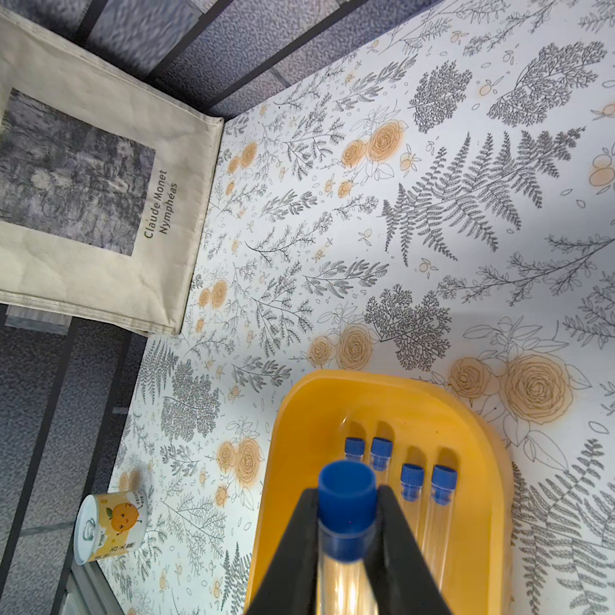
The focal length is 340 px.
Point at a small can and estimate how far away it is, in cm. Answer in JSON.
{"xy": [113, 515], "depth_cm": 44.8}
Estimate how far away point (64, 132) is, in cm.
47.2
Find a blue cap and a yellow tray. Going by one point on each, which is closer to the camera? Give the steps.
Blue cap: at (345, 483), depth ≈ 8.6 cm
Yellow tray: at (339, 404), depth ≈ 27.6 cm
Depths: 8.6 < 27.6
Answer: blue cap
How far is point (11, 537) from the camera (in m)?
0.54
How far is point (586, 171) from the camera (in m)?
0.22
